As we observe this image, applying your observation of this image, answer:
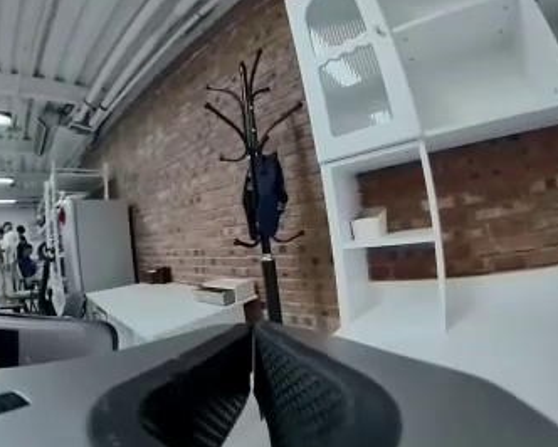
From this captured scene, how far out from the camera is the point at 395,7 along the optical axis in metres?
0.77

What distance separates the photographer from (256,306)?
4.530 ft

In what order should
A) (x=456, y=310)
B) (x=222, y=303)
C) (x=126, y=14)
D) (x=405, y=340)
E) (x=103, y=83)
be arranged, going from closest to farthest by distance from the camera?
(x=405, y=340) → (x=456, y=310) → (x=222, y=303) → (x=126, y=14) → (x=103, y=83)

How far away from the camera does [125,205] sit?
85.97 inches

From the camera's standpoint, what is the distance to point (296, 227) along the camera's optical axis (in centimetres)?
123.6

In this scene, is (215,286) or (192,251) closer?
(215,286)

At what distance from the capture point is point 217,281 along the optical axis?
4.612 ft

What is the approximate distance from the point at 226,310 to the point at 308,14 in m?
1.32

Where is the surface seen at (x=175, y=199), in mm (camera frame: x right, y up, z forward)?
(-785, 178, 1817)

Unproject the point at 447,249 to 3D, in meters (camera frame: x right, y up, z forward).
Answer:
(0.624, -0.106, 0.861)

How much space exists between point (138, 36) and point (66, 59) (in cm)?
109.4

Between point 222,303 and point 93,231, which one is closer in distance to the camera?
point 222,303

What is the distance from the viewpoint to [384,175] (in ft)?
3.17

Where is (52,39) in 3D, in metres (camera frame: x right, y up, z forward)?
(-2.027, 1.632, 1.401)

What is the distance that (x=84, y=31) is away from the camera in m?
1.47

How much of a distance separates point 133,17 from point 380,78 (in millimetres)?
2196

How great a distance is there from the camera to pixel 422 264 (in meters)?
0.92

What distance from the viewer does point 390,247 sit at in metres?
0.98

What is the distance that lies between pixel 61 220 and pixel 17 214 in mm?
4574

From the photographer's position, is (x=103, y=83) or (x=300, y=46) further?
(x=103, y=83)

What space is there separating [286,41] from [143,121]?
1631 mm

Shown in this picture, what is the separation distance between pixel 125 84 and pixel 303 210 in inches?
81.43

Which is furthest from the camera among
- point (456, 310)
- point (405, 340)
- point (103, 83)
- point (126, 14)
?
point (103, 83)
